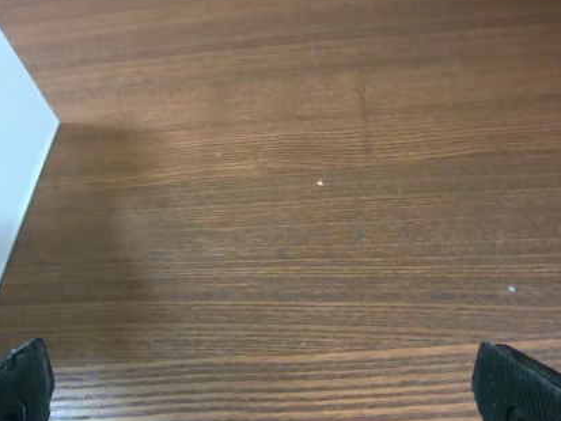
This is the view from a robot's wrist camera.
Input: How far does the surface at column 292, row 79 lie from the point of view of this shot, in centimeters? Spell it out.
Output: Thirty-four centimetres
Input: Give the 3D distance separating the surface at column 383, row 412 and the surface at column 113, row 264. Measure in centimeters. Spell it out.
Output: Sixteen centimetres
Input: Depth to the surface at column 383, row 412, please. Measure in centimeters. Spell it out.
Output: Nineteen centimetres
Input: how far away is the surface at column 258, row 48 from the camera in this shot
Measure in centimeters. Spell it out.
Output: Thirty-eight centimetres
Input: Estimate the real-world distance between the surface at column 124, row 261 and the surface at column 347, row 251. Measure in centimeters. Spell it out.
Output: Thirteen centimetres
